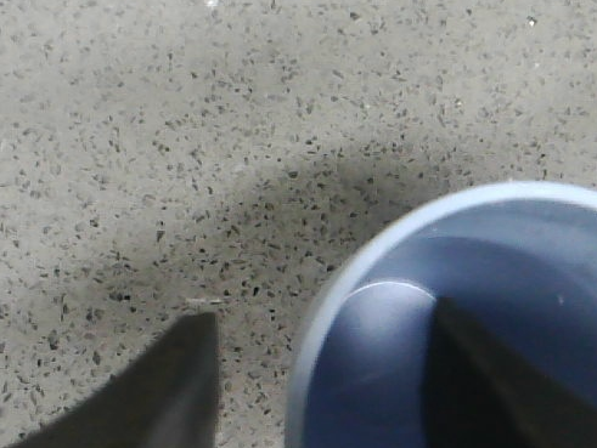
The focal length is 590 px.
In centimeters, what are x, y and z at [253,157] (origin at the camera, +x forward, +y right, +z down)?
(19.8, -1.5, -2.2)

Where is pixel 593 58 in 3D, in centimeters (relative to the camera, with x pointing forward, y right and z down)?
(20.8, 10.5, -5.9)

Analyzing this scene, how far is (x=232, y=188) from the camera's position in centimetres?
19.7

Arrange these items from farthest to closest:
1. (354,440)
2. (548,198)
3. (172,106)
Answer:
(172,106) → (354,440) → (548,198)

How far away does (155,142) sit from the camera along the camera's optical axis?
197 mm

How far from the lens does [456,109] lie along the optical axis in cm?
20.4

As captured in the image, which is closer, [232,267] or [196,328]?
[196,328]

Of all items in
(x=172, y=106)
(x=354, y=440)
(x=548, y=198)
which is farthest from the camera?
(x=172, y=106)

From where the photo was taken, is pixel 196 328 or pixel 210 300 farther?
pixel 210 300

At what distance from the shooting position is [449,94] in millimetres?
205

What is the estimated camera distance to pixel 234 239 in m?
0.195

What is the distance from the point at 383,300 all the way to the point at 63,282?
0.101m

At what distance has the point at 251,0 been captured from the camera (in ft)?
0.669

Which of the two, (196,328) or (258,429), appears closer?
(196,328)

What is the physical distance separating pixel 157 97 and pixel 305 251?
0.231 feet

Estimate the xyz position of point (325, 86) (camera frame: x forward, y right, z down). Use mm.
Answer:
(202, 9, -47)

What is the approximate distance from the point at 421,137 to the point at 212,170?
7.2cm

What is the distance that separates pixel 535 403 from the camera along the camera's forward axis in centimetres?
8.1

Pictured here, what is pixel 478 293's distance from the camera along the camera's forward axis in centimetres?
16.6

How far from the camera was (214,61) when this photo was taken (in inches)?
7.90

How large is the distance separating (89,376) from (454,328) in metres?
0.127

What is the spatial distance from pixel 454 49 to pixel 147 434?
172 mm

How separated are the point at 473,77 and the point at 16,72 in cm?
15.2
